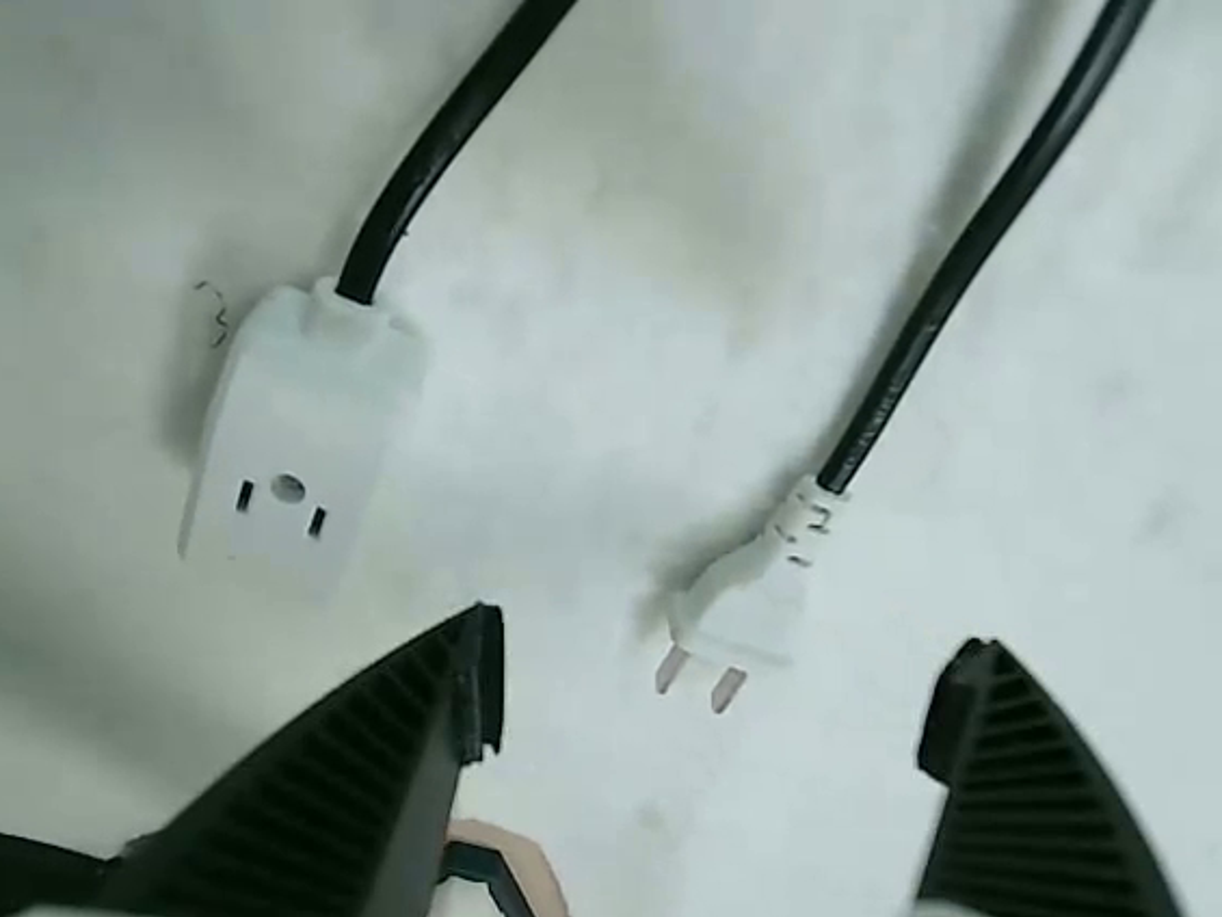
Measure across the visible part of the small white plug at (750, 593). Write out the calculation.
Real size ≈ 1.9 cm
Endpoints: (719, 559), (792, 638)
Apparent size = √((792 - 719)² + (638 - 559)²) = 108 px
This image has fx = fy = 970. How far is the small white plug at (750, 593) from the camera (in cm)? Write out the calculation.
Depth = focal length · real size / apparent size = 970 · 1.9 / 108 = 17.1 cm
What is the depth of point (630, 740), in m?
0.214
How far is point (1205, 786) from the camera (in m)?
0.204
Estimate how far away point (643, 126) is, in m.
0.131
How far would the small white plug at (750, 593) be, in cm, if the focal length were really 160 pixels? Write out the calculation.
Depth = focal length · real size / apparent size = 160 · 1.9 / 108 = 2.8 cm
